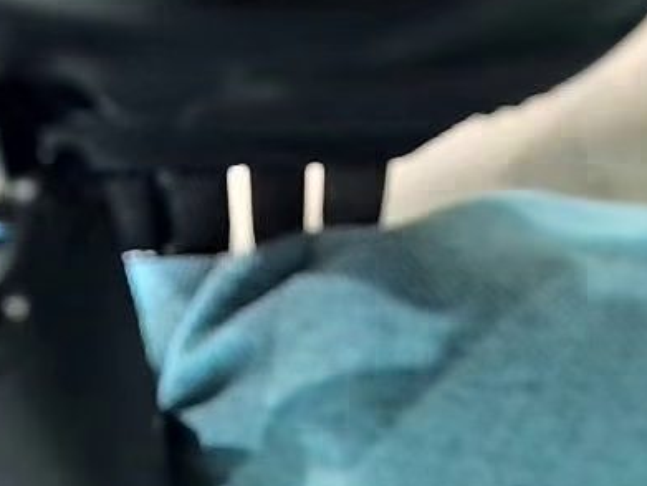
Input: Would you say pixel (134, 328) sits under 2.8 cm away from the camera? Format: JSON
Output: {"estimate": false}
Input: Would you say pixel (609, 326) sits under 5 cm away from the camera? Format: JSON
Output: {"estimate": false}
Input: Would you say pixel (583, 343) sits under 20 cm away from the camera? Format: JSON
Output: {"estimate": true}
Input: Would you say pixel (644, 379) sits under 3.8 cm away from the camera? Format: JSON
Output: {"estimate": false}
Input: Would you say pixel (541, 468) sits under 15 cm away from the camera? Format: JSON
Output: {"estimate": true}
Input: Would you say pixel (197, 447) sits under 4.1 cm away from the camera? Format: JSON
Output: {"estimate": false}
